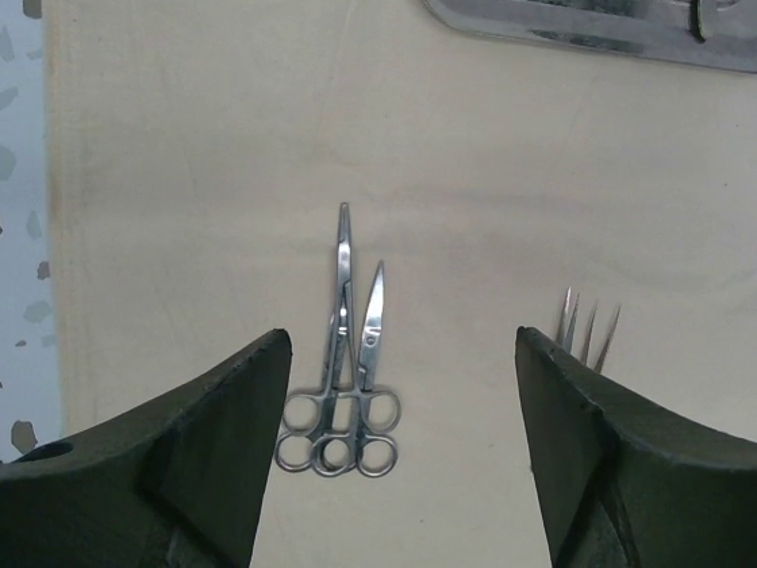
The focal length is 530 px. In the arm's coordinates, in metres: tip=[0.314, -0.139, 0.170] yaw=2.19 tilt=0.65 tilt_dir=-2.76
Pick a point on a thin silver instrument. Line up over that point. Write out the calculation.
Thin silver instrument: pixel (323, 433)
Spot straight below the gripper: (367, 235)
Gap right in the image ≈ -0.029 m
Gap up in the image ≈ -0.120 m
Image right, in the arm's axes = (cos(yaw), sin(yaw)) = (cos(2.19), sin(2.19)) = (-0.580, 0.814)
Image up, in the arm's axes = (-sin(yaw), cos(yaw)) = (-0.814, -0.580)
Move = gap right × image right + gap up × image up = -0.029 × (-0.580, 0.814) + (-0.120) × (-0.814, -0.580) = (0.114, 0.046) m
New position = tip + move = (0.314, -0.139) + (0.114, 0.046) = (0.428, -0.093) m
Length of the move = √(0.114² + 0.046²) = 0.123 m
Lined up before the move (within 0.02 m)? 0.123 ≥ 0.02, so no
